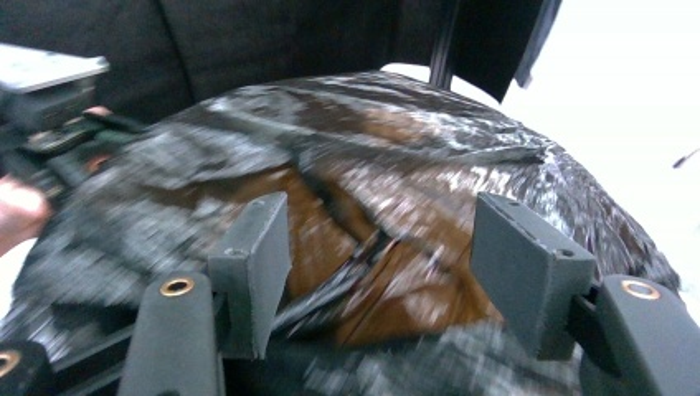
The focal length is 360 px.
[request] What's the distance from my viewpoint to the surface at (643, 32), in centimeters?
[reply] 137.3 centimeters
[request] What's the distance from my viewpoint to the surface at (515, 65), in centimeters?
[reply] 136.2 centimeters
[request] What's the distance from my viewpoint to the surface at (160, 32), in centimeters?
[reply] 99.1 centimeters
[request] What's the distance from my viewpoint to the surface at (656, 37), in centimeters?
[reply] 134.6 centimeters
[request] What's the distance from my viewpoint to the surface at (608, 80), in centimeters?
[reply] 153.5 centimeters
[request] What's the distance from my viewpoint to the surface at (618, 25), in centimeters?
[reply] 142.8 centimeters
